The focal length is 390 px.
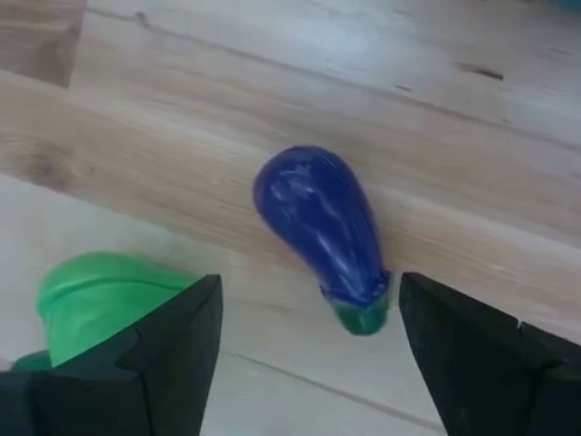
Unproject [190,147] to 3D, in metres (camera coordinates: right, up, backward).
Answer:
(-0.041, 0.029, -0.159)

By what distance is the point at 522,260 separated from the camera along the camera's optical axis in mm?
154

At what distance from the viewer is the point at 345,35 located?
14.8 cm

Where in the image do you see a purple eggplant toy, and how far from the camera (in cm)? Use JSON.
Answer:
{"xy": [318, 230], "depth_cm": 12.9}

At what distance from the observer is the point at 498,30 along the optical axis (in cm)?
14.4

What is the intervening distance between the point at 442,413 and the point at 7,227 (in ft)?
0.611

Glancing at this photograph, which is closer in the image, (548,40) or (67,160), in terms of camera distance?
(548,40)

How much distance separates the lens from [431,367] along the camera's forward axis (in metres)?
0.090

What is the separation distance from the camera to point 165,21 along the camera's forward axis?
0.153 metres

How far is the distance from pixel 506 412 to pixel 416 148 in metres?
0.105

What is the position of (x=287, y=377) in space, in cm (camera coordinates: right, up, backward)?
(-0.1, -6.9, -17.0)

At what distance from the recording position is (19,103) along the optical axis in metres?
0.163

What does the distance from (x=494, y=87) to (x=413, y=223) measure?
0.057 metres

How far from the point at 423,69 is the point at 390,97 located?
0.015m

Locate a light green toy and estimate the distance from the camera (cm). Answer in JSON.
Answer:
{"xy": [95, 302], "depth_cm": 12.7}

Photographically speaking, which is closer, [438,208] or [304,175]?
[304,175]

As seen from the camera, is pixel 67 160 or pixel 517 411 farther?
pixel 67 160

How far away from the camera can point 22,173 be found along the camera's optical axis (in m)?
0.167

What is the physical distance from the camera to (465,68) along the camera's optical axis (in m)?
0.147
